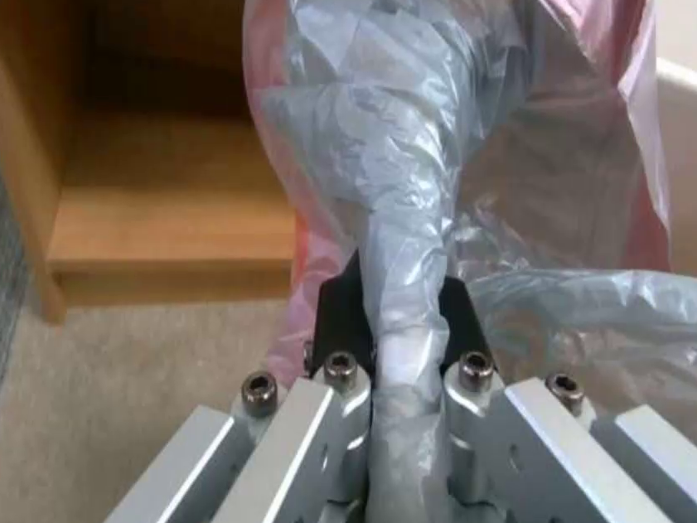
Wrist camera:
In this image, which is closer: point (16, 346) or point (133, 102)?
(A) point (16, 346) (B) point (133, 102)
A
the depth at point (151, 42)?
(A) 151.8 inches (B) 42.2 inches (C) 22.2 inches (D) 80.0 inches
C
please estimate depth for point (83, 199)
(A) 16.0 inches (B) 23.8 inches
A
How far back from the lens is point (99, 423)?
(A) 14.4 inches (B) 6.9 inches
A
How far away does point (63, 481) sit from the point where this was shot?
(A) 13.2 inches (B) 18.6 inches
A
